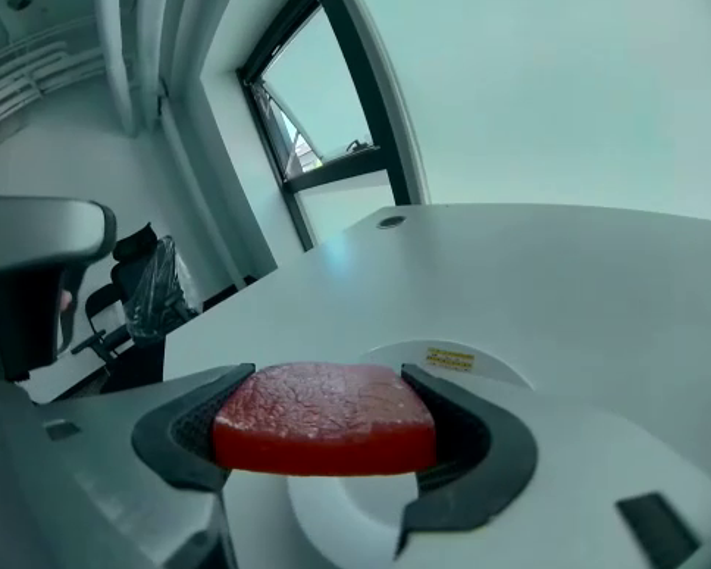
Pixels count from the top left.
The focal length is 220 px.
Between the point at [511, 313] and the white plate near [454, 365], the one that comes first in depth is the white plate near [454, 365].
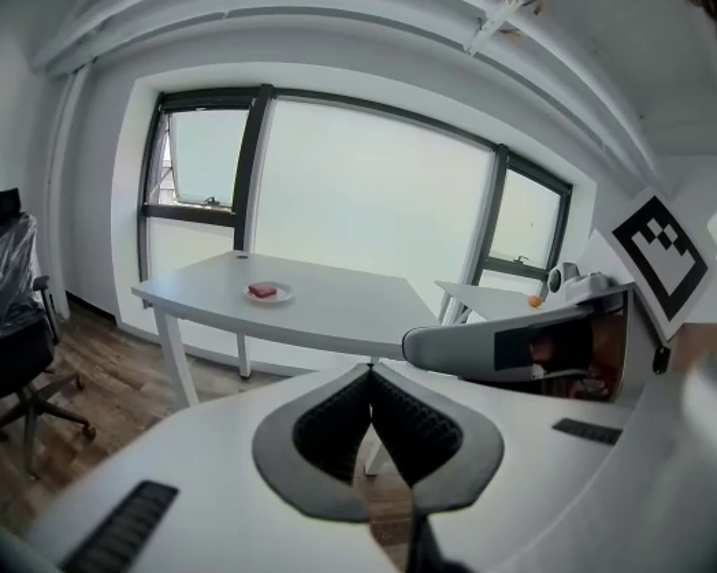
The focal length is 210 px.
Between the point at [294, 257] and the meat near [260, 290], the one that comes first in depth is the meat near [260, 290].
